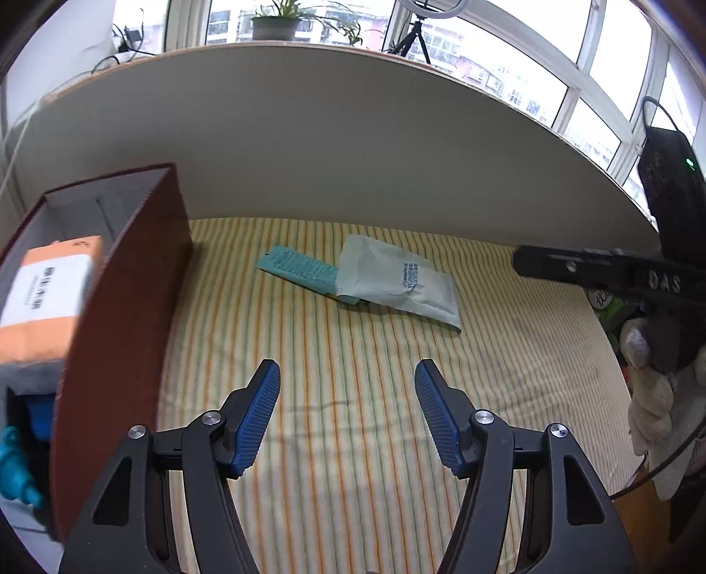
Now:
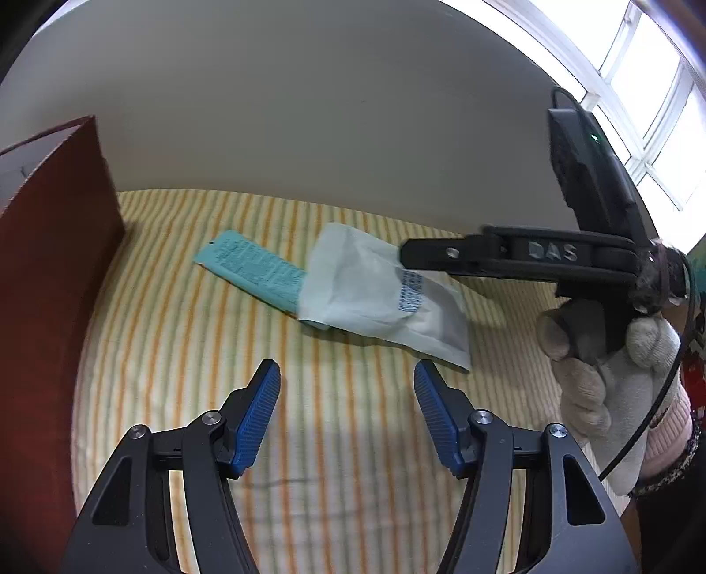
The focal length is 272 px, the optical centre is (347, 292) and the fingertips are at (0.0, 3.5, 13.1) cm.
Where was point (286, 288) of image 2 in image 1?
[326, 278]
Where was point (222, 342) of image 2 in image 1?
[283, 317]
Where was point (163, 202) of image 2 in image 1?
[223, 227]
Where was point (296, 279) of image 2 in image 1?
[332, 272]
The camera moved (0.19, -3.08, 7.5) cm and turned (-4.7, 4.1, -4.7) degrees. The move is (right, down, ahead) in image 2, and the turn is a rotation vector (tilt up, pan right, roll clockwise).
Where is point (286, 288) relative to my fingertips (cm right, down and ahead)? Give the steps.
Match in image 1: (326, 278)
Lens distortion: small
Without the rotation = (326, 278) rotated by (4.7, -4.1, 4.7) degrees = (308, 253)
Disparity in y = 253 - 288 = -35 px
Pixels from centre = 253 - 292 = -39 px
Depth = (focal length * move down - pixels from centre * move ahead) / disparity = (272 * (-3.08) - (-39) * 7.5) / (-35) = (-837.76 - (-292.5)) / (-35) = -545.26 / (-35) = 15.6 cm
Right of the camera = (x - centre x) * depth / focal length = (286 - 347) * 15.6 / 272 = -3.5 cm
Down from the camera = (y - centre y) * depth / focal length = (288 - 292) * 15.6 / 272 = -0.2 cm
From the fingertips = (right, down, depth) - fingertips = (-3.5, -0.2, 15.6) - (0.0, 3.5, 13.1) = (-3.5, -3.7, 2.5) cm
Between the fingers? no
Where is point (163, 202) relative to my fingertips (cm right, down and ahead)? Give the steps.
Match in image 1: (223, 227)
Lens distortion: too large to triangulate
Depth ≈ 17.4 cm
Right of the camera ≈ -14.8 cm
Down from the camera ≈ -7.3 cm
From the fingertips = (right, down, depth) - fingertips = (-14.8, -7.3, 17.4) - (0.0, 3.5, 13.1) = (-14.8, -10.8, 4.3) cm
Between the fingers? no
